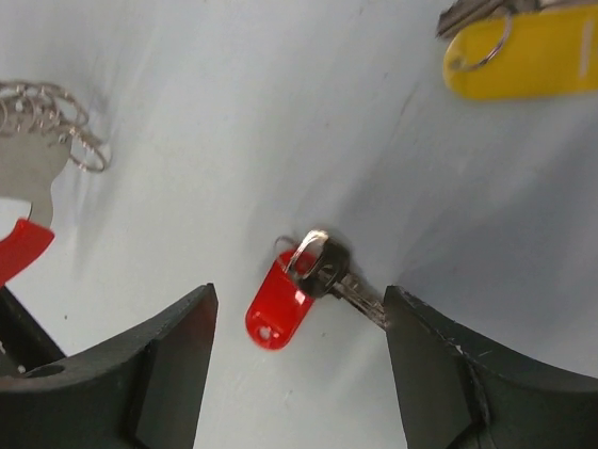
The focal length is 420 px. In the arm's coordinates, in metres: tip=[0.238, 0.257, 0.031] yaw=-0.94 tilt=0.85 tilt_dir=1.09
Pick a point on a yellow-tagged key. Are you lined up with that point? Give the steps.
Yellow-tagged key: pixel (574, 50)
Where the gripper would land if it went straight down: (312, 287)
Gap right in the picture ≈ 0.079 m
Gap up in the picture ≈ 0.075 m
Picture right, in the arm's axes = (cos(yaw), sin(yaw)) = (cos(-0.94), sin(-0.94)) = (0.590, -0.808)
Picture up, in the arm's axes = (-sin(yaw), cos(yaw)) = (0.808, 0.590)
Move = gap right × picture right + gap up × picture up = 0.079 × (0.590, -0.808) + 0.075 × (0.808, 0.590) = (0.107, -0.020) m
New position = tip + move = (0.238, 0.257) + (0.107, -0.020) = (0.345, 0.237) m
Distance to move = √(0.107² + (-0.020)²) = 0.109 m
Lined up (within 0.02 m)? 0.109 ≥ 0.02, so no
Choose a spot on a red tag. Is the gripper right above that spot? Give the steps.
Red tag: pixel (280, 306)
Where the gripper would land if it went straight down: (312, 287)
Gap right in the picture ≈ -0.015 m
Gap up in the picture ≈ -0.010 m
Picture right, in the arm's axes = (cos(yaw), sin(yaw)) = (cos(-0.94), sin(-0.94)) = (0.590, -0.808)
Picture up, in the arm's axes = (-sin(yaw), cos(yaw)) = (0.808, 0.590)
Move = gap right × picture right + gap up × picture up = -0.015 × (0.590, -0.808) + (-0.010) × (0.808, 0.590) = (-0.017, 0.006) m
New position = tip + move = (0.238, 0.257) + (-0.017, 0.006) = (0.221, 0.263) m
Distance to move = √((-0.017)² + 0.006²) = 0.018 m
Lined up (within 0.02 m)? 0.018 < 0.02, so yes
